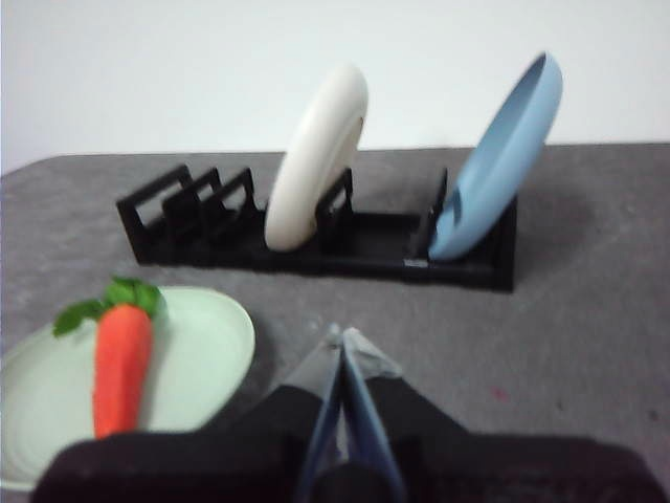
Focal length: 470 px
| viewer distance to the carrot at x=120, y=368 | 33.5 cm. |
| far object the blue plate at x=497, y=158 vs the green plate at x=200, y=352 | The green plate. |
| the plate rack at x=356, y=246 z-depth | 50.5 cm. |
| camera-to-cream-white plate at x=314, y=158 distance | 38.6 cm. |
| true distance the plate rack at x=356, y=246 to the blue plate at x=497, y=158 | 20.5 cm. |
